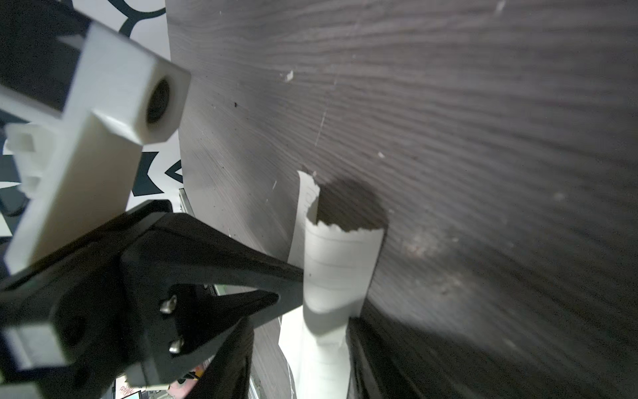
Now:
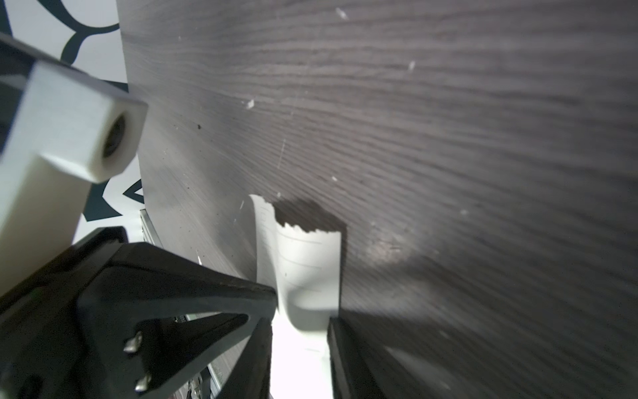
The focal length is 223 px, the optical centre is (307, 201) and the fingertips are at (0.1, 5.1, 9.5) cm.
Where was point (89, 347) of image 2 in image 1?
[129, 301]
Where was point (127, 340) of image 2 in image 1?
[163, 301]
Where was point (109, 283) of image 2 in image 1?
[149, 244]
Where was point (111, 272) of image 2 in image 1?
[152, 234]
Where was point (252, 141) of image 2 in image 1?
[288, 116]
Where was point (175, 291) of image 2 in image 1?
[209, 259]
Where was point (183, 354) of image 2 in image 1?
[214, 325]
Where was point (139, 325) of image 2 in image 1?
[174, 288]
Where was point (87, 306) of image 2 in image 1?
[129, 262]
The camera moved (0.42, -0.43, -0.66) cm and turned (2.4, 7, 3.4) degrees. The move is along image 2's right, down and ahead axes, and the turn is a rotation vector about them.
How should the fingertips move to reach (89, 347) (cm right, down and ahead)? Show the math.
Match in image 1: (129, 301)
Lens distortion: small
Without the rotation = (129, 301) rotated by (-2.4, -7, -3.4) degrees = (82, 338)
Disparity in y = 338 - 347 = -9 px, too small to triangulate
Estimated depth ≈ 8.8 cm
Right of the camera ≈ -8.6 cm
Down from the camera ≈ 5.4 cm
From the fingertips = (right, down, depth) - fingertips = (-8.6, 5.4, 8.8) - (0.1, 5.1, 9.5) = (-8.7, 0.3, -0.7) cm
Between the fingers? no
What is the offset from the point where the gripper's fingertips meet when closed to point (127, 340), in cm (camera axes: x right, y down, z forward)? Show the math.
Match in image 1: (163, 301)
Lens distortion: small
Without the rotation = (163, 301) rotated by (-2.4, -7, -3.4) degrees = (124, 333)
Disparity in y = 333 - 340 = -7 px, too small to triangulate
Estimated depth ≈ 9.6 cm
Right of the camera ≈ -7.7 cm
Down from the camera ≈ 5.6 cm
From the fingertips = (right, down, depth) - fingertips = (-7.7, 5.6, 9.6) - (0.1, 5.1, 9.5) = (-7.8, 0.5, 0.1) cm
Between the fingers? no
